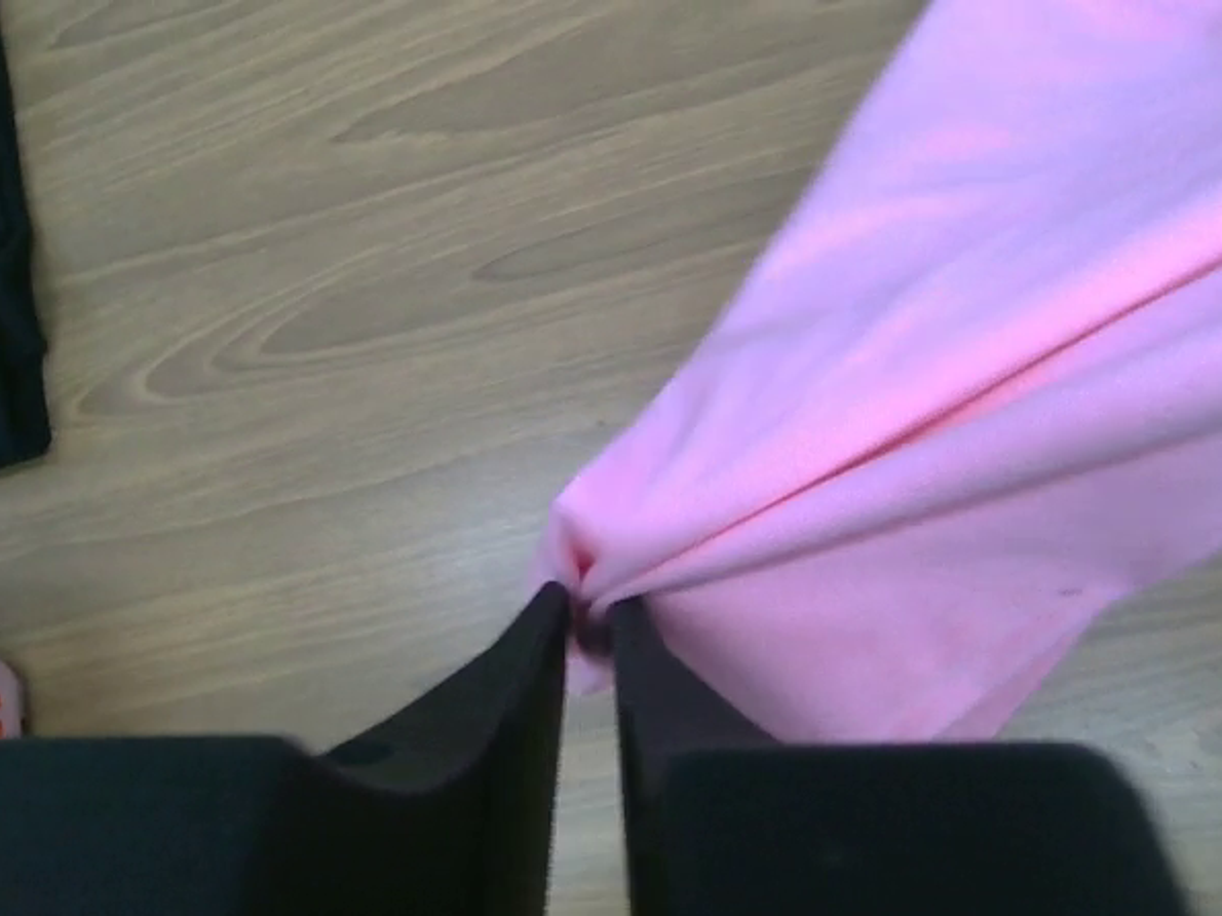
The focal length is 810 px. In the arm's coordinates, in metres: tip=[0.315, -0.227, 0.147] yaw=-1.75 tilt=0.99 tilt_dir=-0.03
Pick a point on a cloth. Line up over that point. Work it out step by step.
Cloth: at (1, 339)
Spot straight below the gripper: (588, 591)
Gap right in the image ≈ -0.285 m
Gap up in the image ≈ 0.101 m
Image right, in the arm's axes = (cos(yaw), sin(yaw)) = (cos(-1.75), sin(-1.75)) = (-0.178, -0.984)
Image up, in the arm's axes = (-sin(yaw), cos(yaw)) = (0.984, -0.178)
Move = gap right × image right + gap up × image up = -0.285 × (-0.178, -0.984) + 0.101 × (0.984, -0.178) = (0.150, 0.262) m
Goal = tip + move = (0.315, -0.227) + (0.150, 0.262) = (0.465, 0.035) m
Distance to move = √(0.150² + 0.262²) = 0.302 m
Lined up before moving (within 0.02 m)? 0.302 ≥ 0.02, so no
